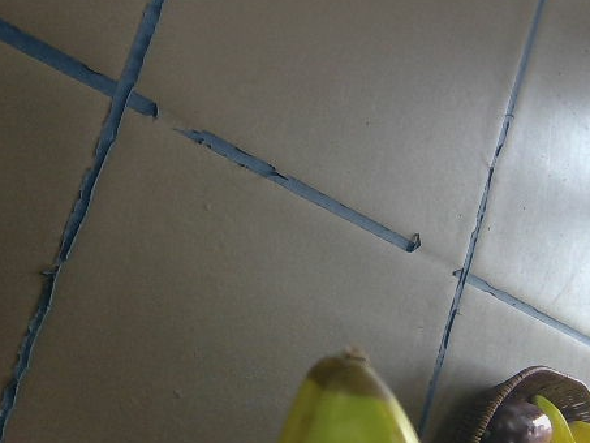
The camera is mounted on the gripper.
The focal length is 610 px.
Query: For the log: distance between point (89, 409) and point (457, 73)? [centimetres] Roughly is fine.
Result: I'd say 43 cm.
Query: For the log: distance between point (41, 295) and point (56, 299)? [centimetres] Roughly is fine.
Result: I'd say 1 cm.
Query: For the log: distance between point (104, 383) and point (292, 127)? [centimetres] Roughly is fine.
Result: I'd say 22 cm.
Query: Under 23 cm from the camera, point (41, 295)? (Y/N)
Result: N
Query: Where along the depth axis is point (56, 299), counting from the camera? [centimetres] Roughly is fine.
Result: It's about 34 cm away.
